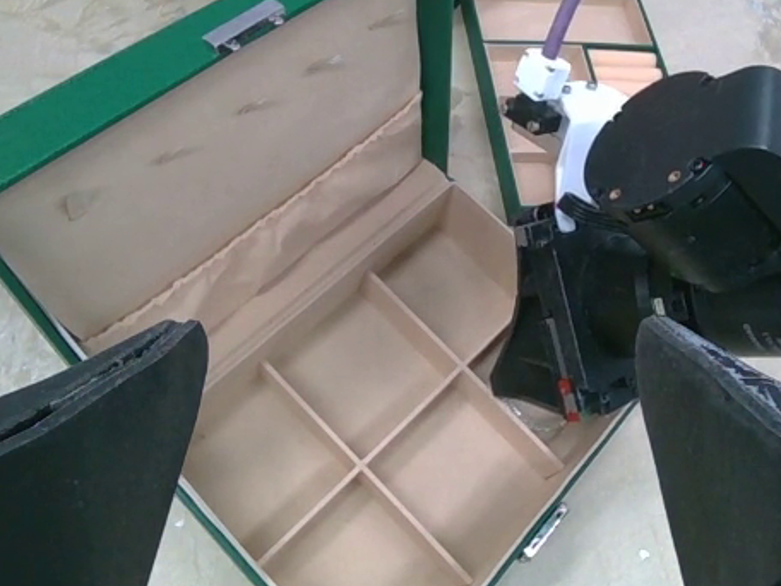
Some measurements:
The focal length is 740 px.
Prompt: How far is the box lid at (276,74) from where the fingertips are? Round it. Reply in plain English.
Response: Straight-line range from the fingertips to the box lid at (276,74): 8 inches.

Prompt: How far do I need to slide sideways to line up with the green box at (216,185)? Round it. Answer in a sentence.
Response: Relative to the jaws, the side-to-side position of the green box at (216,185) is 4 inches to the left.

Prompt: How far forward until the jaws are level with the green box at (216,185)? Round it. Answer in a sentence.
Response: Ignoring sideways offset, the green box at (216,185) is ahead of the fingertips along the gripper's pointing direction by 6 inches.

